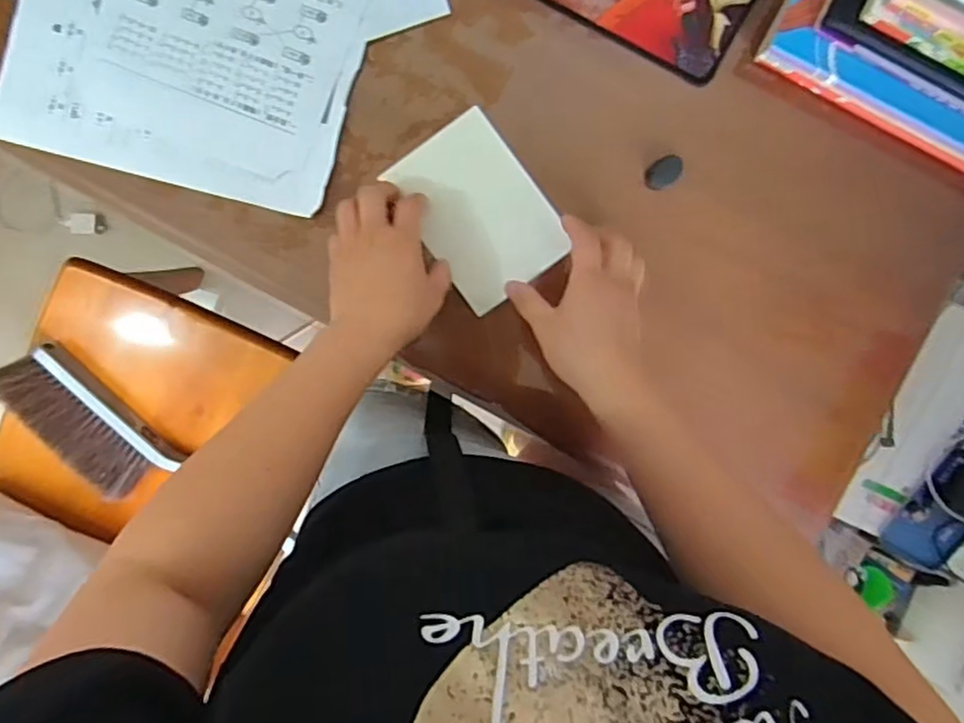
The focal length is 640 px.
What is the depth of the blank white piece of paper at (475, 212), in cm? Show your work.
Endpoints: (431, 136), (535, 280)
True span ≈ 14.8 cm
Span in the image = √((535 − 431)² + (280 − 136)²) = 178 px
Distance from the camera = focal length × true span / span in the image = 640 × 14.8 / 178 = 53.2 cm
